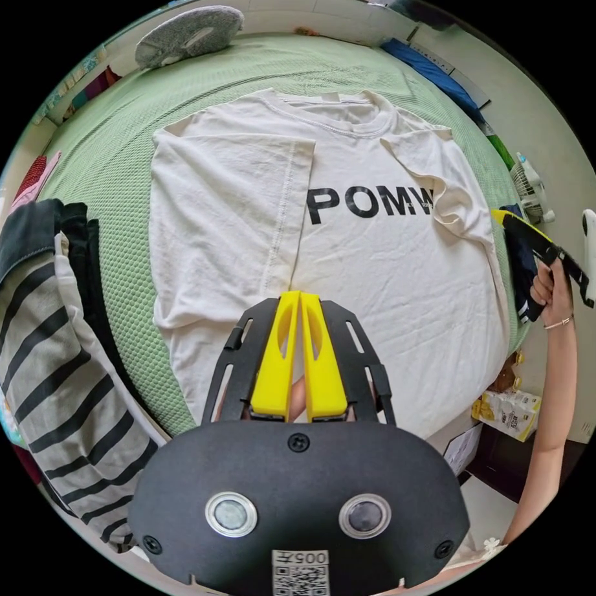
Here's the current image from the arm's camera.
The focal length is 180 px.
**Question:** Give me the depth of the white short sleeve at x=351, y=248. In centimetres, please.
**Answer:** 18.5 centimetres from the camera.

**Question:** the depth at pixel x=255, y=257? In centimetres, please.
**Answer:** About 16.9 centimetres.

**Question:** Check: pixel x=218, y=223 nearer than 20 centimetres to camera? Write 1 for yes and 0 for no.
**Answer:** 1

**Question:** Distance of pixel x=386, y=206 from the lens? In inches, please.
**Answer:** The depth is 7.5 inches.

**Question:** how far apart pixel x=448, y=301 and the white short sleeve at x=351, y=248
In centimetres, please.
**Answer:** I'd say 15.9 centimetres.

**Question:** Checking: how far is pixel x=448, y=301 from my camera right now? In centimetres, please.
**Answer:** About 19.6 centimetres.

